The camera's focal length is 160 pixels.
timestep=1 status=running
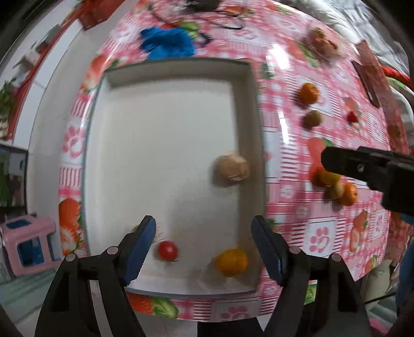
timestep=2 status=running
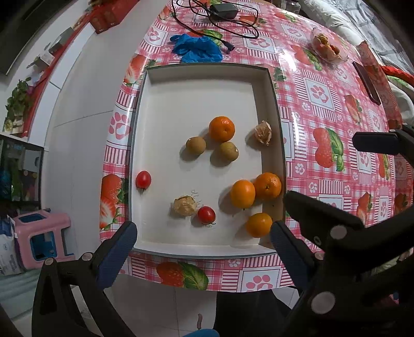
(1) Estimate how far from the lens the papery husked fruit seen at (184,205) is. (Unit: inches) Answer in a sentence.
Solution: The depth is 7.8 inches.
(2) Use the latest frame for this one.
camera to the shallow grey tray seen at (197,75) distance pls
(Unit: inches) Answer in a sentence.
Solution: Its depth is about 9.3 inches.
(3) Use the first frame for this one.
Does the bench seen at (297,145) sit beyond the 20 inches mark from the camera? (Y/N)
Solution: N
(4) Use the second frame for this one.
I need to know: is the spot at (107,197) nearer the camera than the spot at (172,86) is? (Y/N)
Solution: Y
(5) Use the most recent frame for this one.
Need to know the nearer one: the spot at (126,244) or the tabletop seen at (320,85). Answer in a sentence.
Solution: It's the spot at (126,244).
